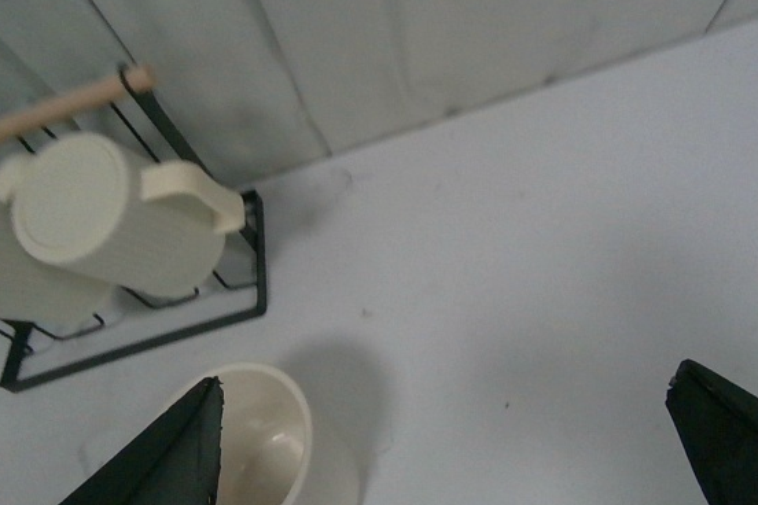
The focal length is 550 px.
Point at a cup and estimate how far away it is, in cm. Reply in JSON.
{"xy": [100, 213], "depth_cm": 28.0}
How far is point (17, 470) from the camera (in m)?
0.388
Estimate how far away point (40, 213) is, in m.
0.288
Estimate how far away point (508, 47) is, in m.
0.413
